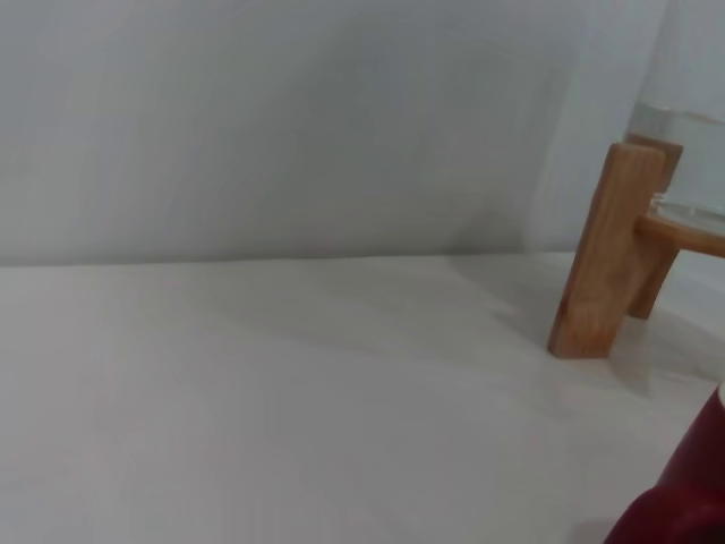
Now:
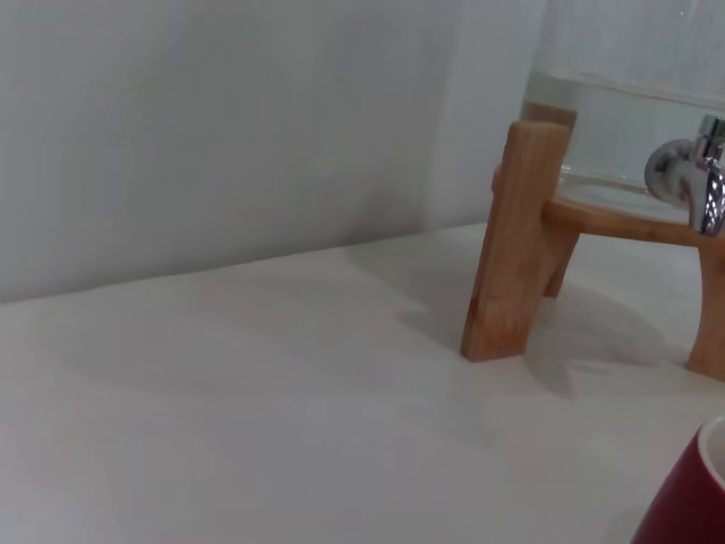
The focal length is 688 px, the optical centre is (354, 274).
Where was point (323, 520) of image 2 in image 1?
[417, 447]
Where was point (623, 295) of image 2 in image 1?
[713, 326]
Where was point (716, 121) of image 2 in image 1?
out of view
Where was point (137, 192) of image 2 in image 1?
[278, 184]
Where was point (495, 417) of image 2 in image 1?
[574, 401]
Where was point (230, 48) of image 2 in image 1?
[369, 69]
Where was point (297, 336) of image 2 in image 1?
[401, 317]
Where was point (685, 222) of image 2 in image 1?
out of view
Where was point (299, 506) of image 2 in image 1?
[398, 434]
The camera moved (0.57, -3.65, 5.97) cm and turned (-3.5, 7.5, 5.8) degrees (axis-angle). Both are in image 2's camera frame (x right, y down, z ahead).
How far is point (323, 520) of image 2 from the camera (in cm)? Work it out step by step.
Match in image 1: (417, 447)
Lens distortion: small
With the camera's turn undone = (417, 447) rotated by (3.5, -7.5, -5.8) degrees = (341, 400)
Disparity in y = 400 - 520 = -120 px
Pixels from centre = 400 - 274 = 126 px
Depth = (focal length * move down - pixels from centre * move ahead) / disparity = (688 * (-3.65) - 126 * 5.97) / (-120) = (-2511.2 - 752.22) / (-120) = -3263.42 / (-120) = 27.2 cm
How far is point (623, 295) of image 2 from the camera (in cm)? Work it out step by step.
Match in image 1: (713, 326)
Lens distortion: small
With the camera's turn undone = (713, 326) rotated by (3.5, -7.5, -5.8) degrees = (606, 252)
Disparity in y = 252 - 295 = -43 px
Pixels from centre = 252 - 274 = -22 px
Depth = (focal length * move down - pixels from centre * move ahead) / disparity = (688 * (-3.65) - (-22) * 5.97) / (-43) = (-2511.2 - (-131.34)) / (-43) = -2379.86 / (-43) = 55.3 cm
